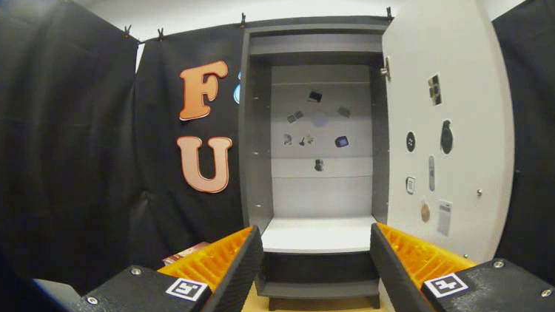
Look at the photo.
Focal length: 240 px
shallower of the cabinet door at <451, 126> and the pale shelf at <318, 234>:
cabinet door
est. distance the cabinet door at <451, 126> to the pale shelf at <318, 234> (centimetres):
50.8
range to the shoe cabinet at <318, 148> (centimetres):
80.7
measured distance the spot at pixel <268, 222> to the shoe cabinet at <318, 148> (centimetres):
32.5
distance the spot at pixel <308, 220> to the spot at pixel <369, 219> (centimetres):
19.9
